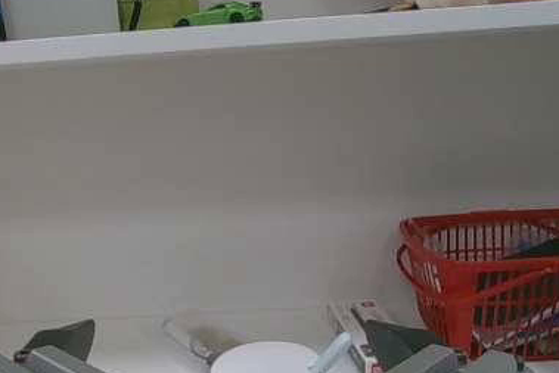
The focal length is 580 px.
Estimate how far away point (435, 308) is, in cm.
61.7
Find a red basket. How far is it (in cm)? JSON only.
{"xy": [483, 300], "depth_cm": 55.8}
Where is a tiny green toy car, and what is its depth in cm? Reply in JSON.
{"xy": [230, 12], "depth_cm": 49.4}
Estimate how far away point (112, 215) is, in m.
0.736
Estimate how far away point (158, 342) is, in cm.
68.8
